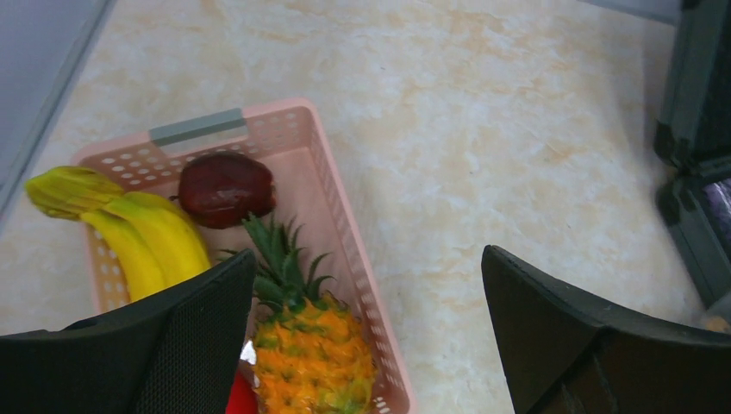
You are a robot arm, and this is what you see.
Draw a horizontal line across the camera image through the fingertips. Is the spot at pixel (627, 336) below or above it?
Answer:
below
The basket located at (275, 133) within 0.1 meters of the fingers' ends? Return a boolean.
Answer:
false
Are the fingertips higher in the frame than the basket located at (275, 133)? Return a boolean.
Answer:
false
